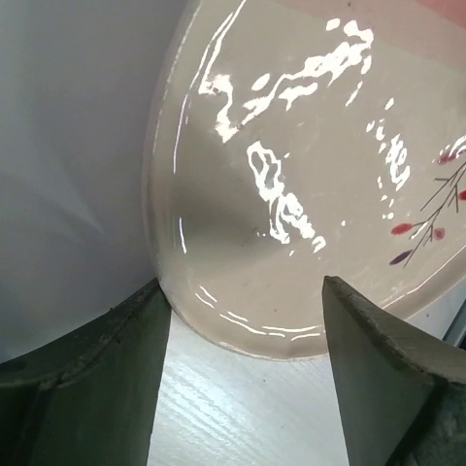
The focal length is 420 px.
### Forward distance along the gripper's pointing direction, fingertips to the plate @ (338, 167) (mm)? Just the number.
54

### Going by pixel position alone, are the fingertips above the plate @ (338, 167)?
no

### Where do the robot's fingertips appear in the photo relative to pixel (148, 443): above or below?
above

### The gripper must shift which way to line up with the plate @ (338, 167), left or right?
right

